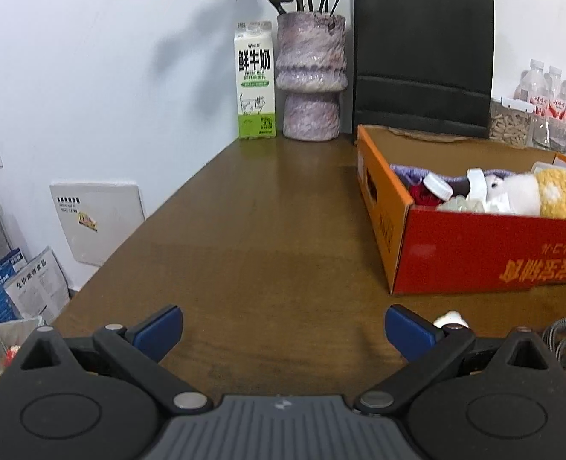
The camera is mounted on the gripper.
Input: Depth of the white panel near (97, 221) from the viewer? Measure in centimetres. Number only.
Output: 92.8
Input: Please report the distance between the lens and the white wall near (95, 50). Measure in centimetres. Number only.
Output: 64.9
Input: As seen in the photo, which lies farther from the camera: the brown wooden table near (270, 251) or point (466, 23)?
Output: point (466, 23)
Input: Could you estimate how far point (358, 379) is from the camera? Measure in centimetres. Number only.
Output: 16.1
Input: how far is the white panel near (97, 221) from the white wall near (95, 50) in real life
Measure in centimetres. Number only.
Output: 54.4
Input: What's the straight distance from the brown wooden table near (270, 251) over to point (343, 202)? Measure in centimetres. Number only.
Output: 12.1
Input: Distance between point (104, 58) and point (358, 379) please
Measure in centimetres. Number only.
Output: 89.8
